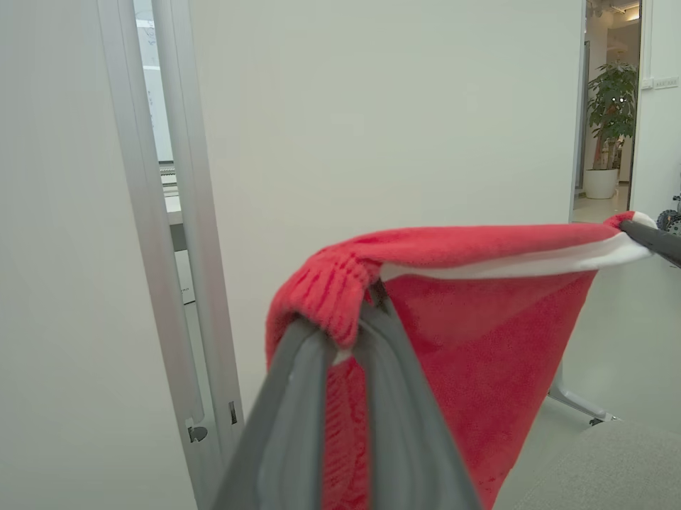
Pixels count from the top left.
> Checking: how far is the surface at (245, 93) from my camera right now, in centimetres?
40.0 centimeters.
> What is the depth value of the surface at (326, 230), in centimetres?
49.1 centimeters.
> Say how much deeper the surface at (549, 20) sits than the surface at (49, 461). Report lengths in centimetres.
38.7 centimeters.
